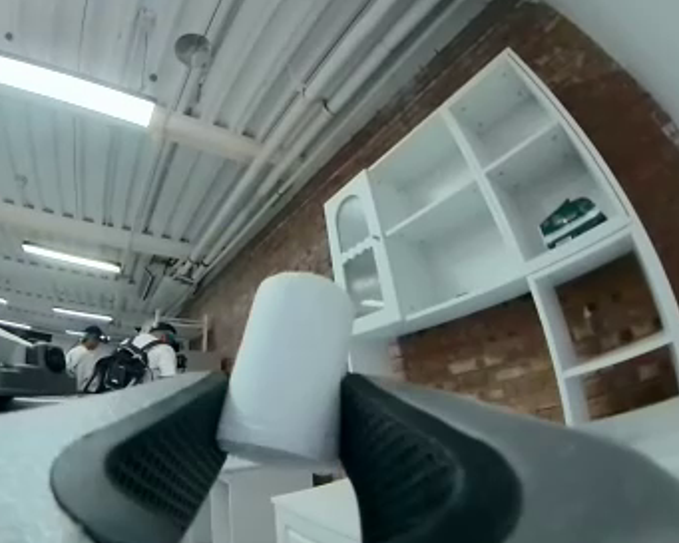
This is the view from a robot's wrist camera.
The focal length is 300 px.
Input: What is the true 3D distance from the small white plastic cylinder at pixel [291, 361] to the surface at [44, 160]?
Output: Best guess: 3.34 meters.
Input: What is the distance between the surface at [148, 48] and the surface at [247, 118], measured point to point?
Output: They're about 0.87 meters apart.
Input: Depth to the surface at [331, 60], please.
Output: It's roughly 1.36 meters from the lens.
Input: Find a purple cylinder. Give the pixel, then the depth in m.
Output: I don't see a purple cylinder.
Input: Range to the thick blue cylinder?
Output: This photo doesn't show any thick blue cylinder.
